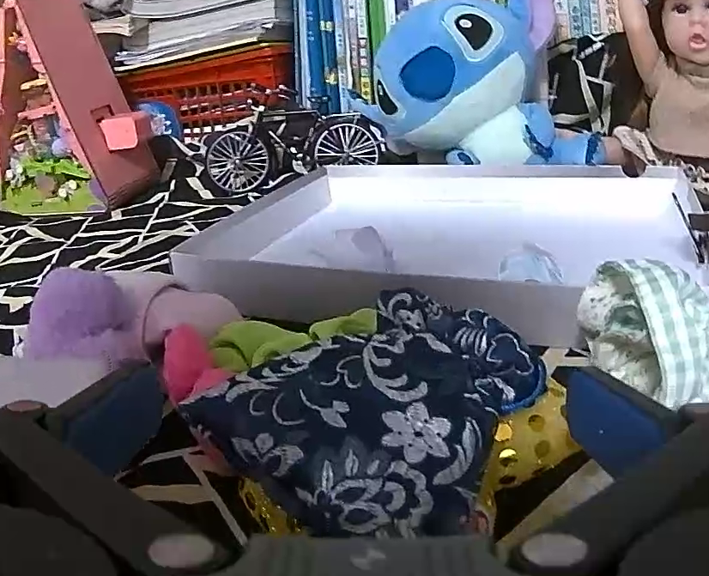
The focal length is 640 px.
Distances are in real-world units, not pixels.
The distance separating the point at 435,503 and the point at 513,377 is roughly 2.4 inches.
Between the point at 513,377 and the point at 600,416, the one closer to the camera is the point at 600,416.
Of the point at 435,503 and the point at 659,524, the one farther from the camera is the point at 435,503.
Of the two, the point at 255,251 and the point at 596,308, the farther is the point at 255,251.
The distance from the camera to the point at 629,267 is 8.1 inches.
